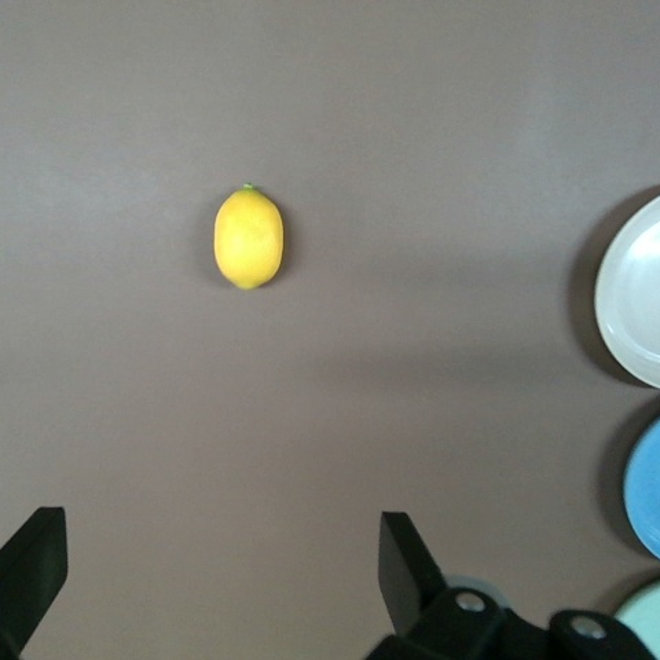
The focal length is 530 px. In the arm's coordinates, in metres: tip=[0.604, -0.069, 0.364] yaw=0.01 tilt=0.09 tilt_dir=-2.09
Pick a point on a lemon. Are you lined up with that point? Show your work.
Lemon: pixel (248, 230)
Where the gripper would land: (263, 337)
Error right in the image ~ -0.010 m
Error up in the image ~ 0.103 m
Image right, in the arm's axes = (cos(yaw), sin(yaw)) = (cos(0.01), sin(0.01)) = (1.000, 0.010)
Image up, in the arm's axes = (-sin(yaw), cos(yaw)) = (-0.010, 1.000)
Move = error right * image right + error up * image up = -0.010 * (1.000, 0.010) + 0.103 * (-0.010, 1.000) = (-0.011, 0.103) m
Goal = tip + move = (0.604, -0.069) + (-0.011, 0.103) = (0.593, 0.034) m
Distance to move = sqrt((-0.011)**2 + 0.103**2) = 0.104 m
Lined up (within 0.02 m)? 0.104 >= 0.02, so no
